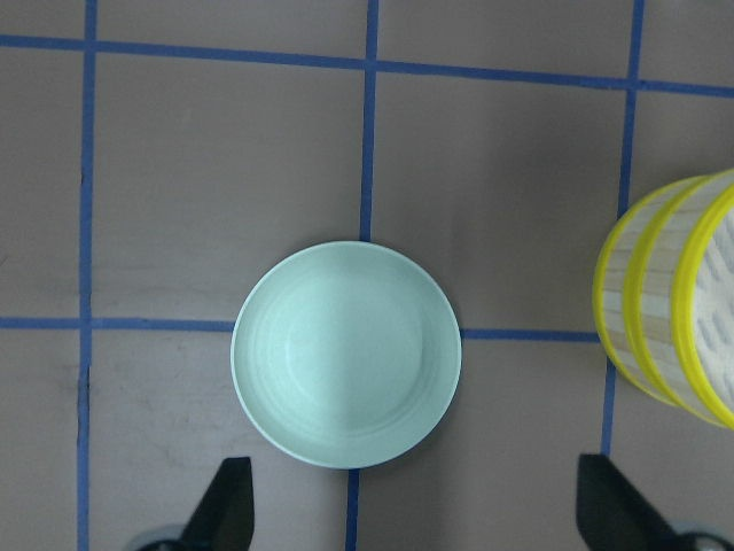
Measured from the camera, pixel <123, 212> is 46.6 cm away.
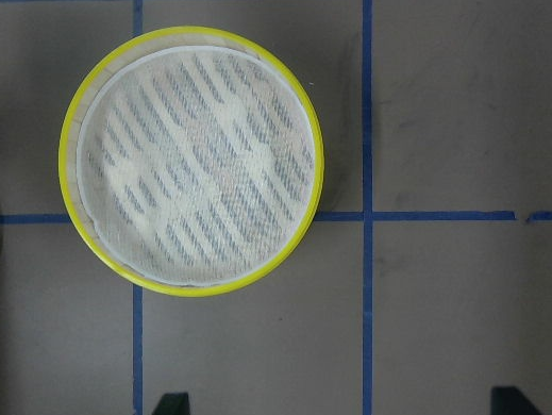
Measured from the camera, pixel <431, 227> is 50.7 cm away.
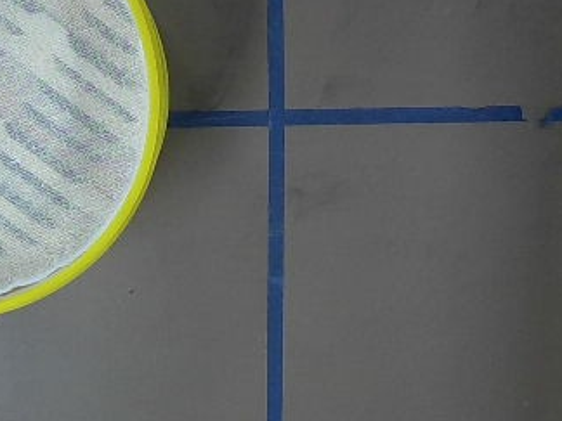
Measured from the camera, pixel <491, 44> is 50.6 cm away.
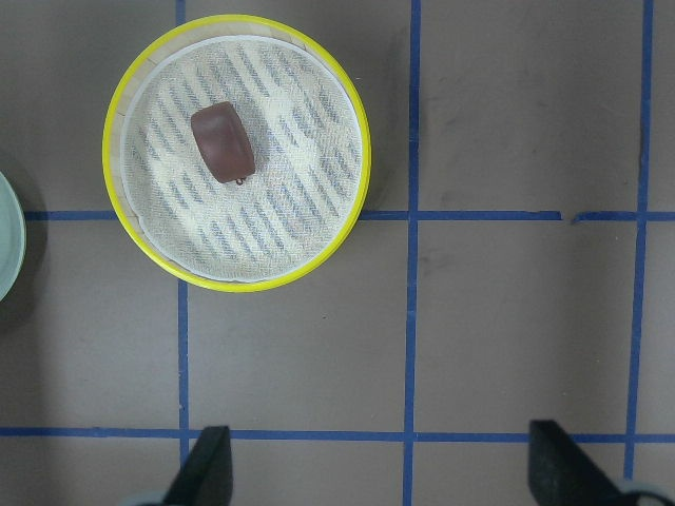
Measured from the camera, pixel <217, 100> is 42.4 cm away.
